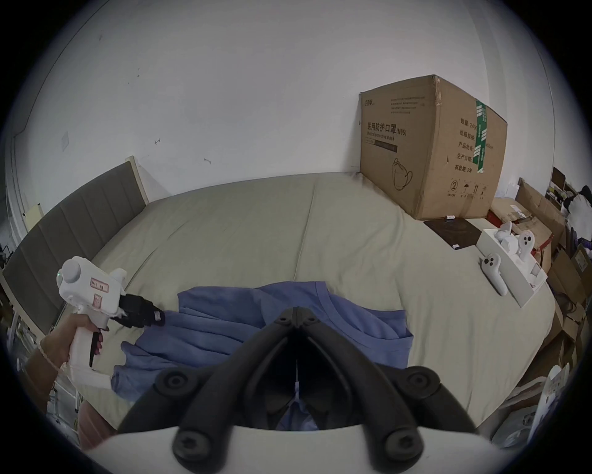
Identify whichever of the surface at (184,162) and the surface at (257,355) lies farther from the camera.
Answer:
the surface at (184,162)
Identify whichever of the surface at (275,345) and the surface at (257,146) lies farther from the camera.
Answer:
the surface at (257,146)
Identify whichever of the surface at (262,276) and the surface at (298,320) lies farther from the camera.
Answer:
the surface at (262,276)
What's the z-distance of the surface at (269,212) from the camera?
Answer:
about 60.7 cm
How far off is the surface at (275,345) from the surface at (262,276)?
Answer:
about 30.1 cm
